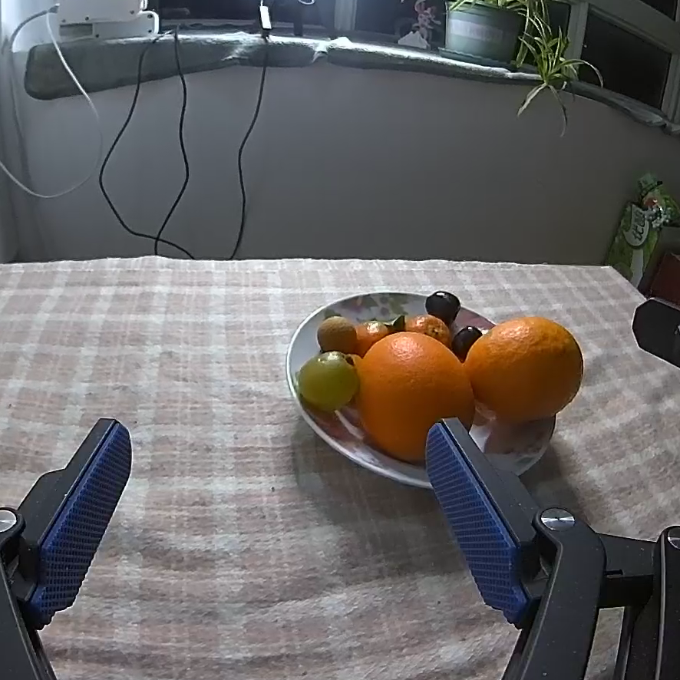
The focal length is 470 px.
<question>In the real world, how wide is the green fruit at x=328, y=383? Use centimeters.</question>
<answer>~3 cm</answer>
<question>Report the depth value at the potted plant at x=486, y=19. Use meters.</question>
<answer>~0.63 m</answer>
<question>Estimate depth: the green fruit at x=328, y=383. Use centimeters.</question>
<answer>~25 cm</answer>
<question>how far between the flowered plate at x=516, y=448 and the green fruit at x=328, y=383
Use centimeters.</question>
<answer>~12 cm</answer>
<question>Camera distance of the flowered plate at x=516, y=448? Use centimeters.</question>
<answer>~25 cm</answer>
